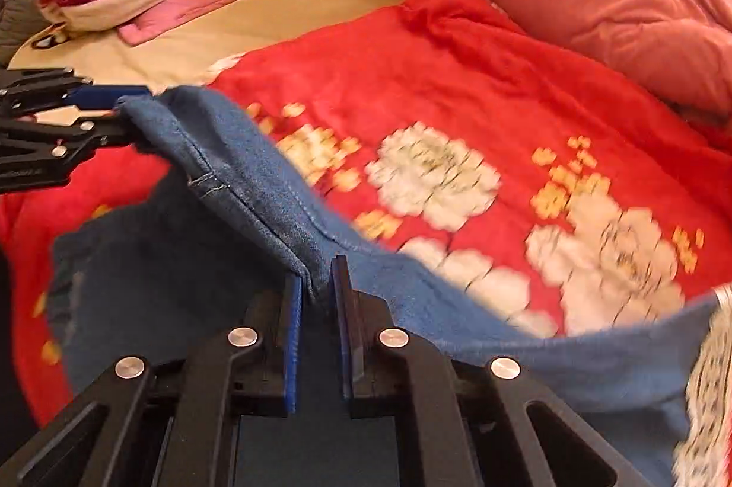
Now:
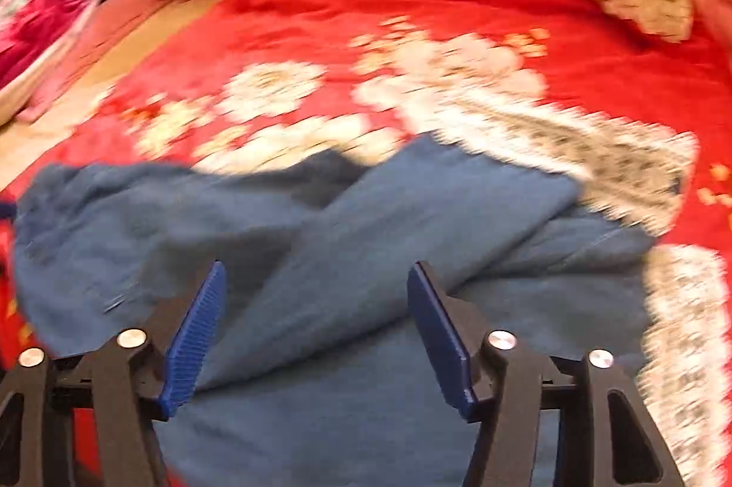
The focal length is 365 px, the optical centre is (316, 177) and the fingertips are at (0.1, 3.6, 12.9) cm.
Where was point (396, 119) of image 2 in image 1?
[560, 308]
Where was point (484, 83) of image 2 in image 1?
[642, 292]
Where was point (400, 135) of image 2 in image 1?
[556, 331]
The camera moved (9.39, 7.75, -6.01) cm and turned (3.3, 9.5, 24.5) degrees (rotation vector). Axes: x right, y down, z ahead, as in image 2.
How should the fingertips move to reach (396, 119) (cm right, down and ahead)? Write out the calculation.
Match in image 1: (560, 308)
Lens distortion: too large to triangulate
Estimated depth ~ 29.0 cm
Right of the camera ~ 6.5 cm
Down from the camera ~ -4.7 cm
From the fingertips = (right, down, depth) - fingertips = (6.5, -4.7, 29.0) - (0.1, 3.6, 12.9) = (6.4, -8.3, 16.1) cm
If I closed now, would that point be between the fingertips? no
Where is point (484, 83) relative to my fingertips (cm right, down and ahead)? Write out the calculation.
Match in image 1: (642, 292)
Lens distortion: large, but it has little effect on this depth
Without the rotation = (642, 292) rotated by (-3.3, -9.5, -24.5) degrees = (569, 181)
Parallax in y = 181 - 83 = 98 px
Pixels from centre = 181 - 177 = 4 px
Depth = (focal length * move down - pixels from centre * move ahead) / parallax = (365 * 7.75 - 4 * (-6.01)) / 98 = (2828.75 - (-24.04)) / 98 = 2852.79 / 98 = 29.1 cm
Right of the camera ~ 14.9 cm
Down from the camera ~ -8.3 cm
From the fingertips = (right, down, depth) - fingertips = (14.9, -8.3, 29.1) - (0.1, 3.6, 12.9) = (14.8, -11.9, 16.2) cm
If I closed now, would that point be between the fingertips? no
